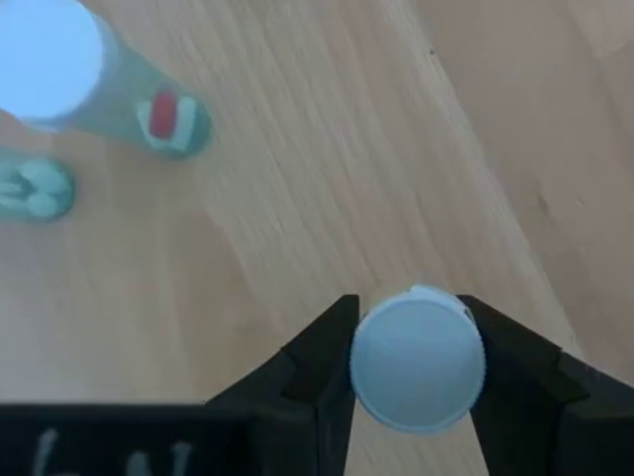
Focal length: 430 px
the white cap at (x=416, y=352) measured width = 1.0 inches.
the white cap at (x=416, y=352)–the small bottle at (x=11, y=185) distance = 5.5 inches.
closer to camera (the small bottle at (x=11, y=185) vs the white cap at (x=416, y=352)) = The white cap.
